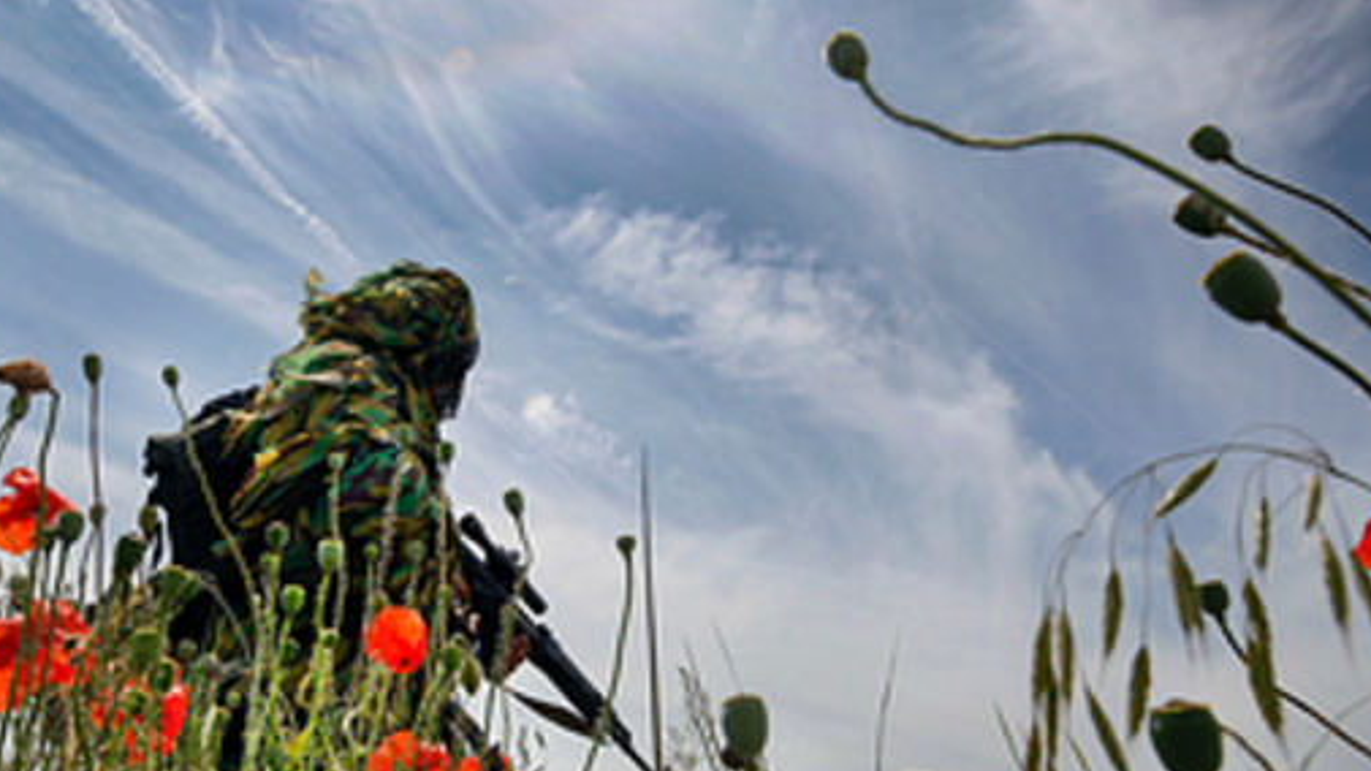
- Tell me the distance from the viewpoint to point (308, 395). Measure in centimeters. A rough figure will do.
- About 236 cm
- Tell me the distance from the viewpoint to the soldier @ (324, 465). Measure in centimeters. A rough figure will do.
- About 222 cm
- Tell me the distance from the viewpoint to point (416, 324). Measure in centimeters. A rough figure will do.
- About 277 cm
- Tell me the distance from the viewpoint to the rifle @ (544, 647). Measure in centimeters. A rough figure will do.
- About 246 cm
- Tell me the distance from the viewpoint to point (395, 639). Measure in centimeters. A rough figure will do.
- About 139 cm
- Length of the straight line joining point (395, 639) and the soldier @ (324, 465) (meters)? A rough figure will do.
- About 0.87 m
